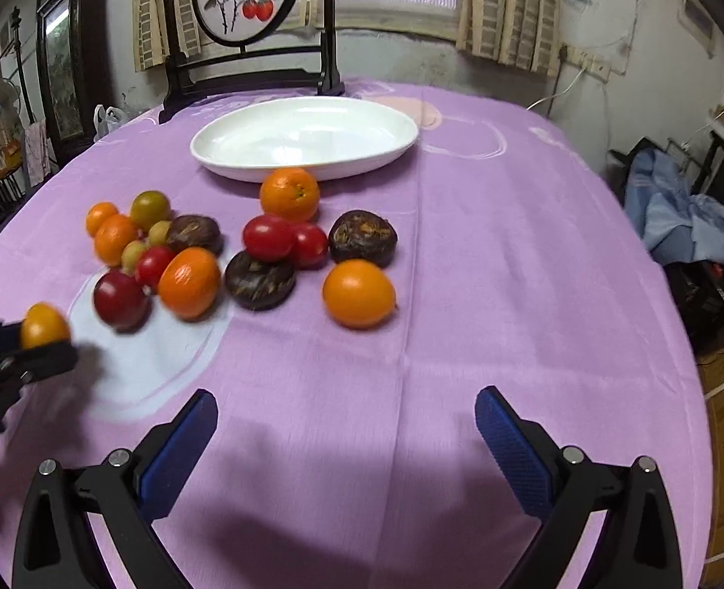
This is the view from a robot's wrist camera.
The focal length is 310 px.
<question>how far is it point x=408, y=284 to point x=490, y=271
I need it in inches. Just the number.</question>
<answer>2.4</answer>
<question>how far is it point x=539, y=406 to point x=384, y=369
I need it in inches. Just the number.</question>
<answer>3.4</answer>
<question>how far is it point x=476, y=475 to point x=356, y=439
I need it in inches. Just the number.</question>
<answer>2.3</answer>
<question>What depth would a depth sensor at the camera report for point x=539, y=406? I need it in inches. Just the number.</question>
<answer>5.3</answer>
